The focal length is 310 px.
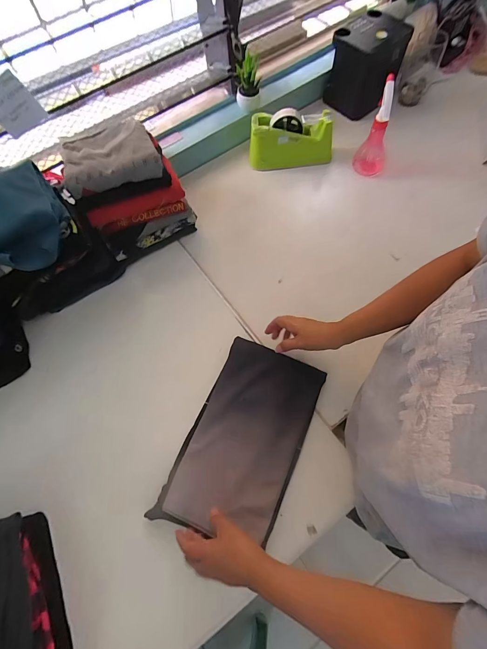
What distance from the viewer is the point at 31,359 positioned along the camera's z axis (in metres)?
0.641

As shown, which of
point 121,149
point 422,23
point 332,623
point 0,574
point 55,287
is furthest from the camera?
point 422,23

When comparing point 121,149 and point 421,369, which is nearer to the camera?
point 421,369

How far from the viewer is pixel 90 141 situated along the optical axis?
0.577m

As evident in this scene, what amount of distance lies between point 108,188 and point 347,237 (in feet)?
1.782

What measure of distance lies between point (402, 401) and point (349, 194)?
1.994 feet

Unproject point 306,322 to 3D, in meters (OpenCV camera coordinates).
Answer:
(0.105, -0.003, 0.516)

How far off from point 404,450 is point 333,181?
26.85 inches

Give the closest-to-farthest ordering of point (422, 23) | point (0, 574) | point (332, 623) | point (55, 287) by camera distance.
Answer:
point (332, 623), point (0, 574), point (55, 287), point (422, 23)

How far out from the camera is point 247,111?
75.7 centimetres

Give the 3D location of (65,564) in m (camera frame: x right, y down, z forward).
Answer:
(-0.325, 0.439, 0.564)

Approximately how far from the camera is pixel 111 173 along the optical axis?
553mm

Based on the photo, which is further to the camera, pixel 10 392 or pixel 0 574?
pixel 10 392

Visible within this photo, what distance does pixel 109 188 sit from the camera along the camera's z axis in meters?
0.566

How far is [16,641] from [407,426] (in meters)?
0.571

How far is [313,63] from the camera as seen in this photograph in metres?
0.796

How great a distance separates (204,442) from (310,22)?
1.114 metres

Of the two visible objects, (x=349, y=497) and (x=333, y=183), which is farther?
(x=333, y=183)

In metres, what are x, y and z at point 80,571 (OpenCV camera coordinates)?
(-0.299, 0.453, 0.566)

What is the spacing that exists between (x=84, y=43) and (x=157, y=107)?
0.778 ft

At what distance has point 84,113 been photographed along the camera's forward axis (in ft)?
2.232

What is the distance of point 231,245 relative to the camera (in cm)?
74.6

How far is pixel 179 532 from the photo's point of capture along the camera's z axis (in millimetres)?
456
